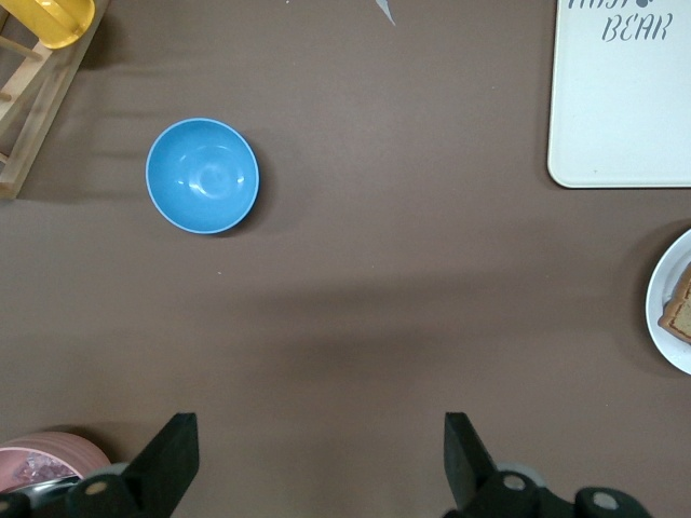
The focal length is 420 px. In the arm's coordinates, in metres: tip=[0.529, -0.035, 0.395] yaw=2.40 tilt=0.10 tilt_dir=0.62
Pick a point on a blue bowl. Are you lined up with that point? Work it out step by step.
Blue bowl: pixel (202, 172)
Going straight down, the gripper lands at: (347, 255)
Gap right in the image ≈ -0.180 m
Gap up in the image ≈ 0.111 m
Image right, in the arm's axes = (cos(yaw), sin(yaw)) = (cos(2.40), sin(2.40)) = (-0.737, 0.675)
Image up, in the arm's axes = (-sin(yaw), cos(yaw)) = (-0.675, -0.737)
Move = gap right * image right + gap up * image up = -0.180 * (-0.737, 0.675) + 0.111 * (-0.675, -0.737) = (0.058, -0.203) m
New position = tip + move = (0.529, -0.035) + (0.058, -0.203) = (0.587, -0.238) m
Length of the move = sqrt(0.058^2 + (-0.203)^2) = 0.211 m
Lined up (within 0.02 m)? 0.211 >= 0.02, so no
